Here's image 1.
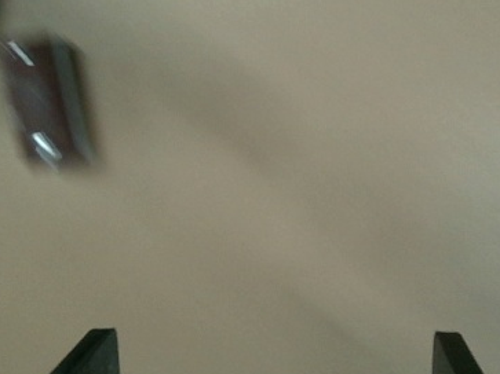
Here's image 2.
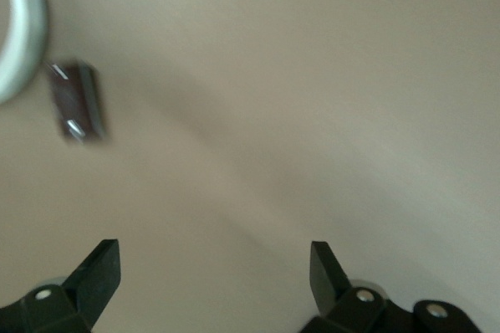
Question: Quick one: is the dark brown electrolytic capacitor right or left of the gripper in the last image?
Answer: left

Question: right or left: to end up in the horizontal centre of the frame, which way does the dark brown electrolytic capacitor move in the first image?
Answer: right

